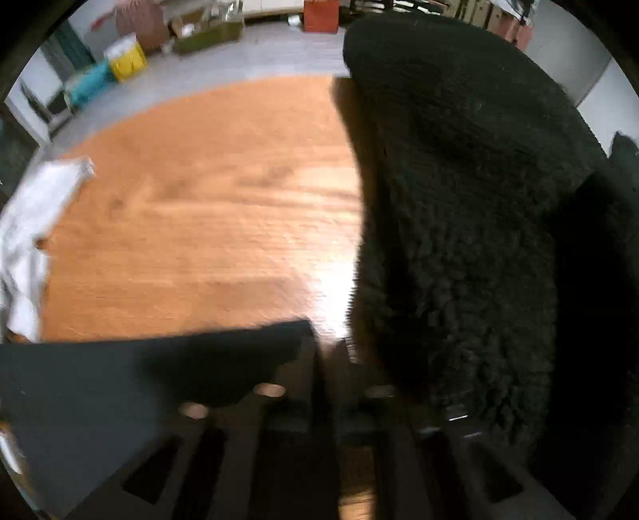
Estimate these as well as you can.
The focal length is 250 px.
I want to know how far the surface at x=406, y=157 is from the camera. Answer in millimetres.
175
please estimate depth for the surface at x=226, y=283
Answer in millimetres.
163
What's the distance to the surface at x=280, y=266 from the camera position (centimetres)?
16.7
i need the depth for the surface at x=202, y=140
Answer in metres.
0.204
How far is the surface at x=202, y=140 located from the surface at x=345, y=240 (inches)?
7.1
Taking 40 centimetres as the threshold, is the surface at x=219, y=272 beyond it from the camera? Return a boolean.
False
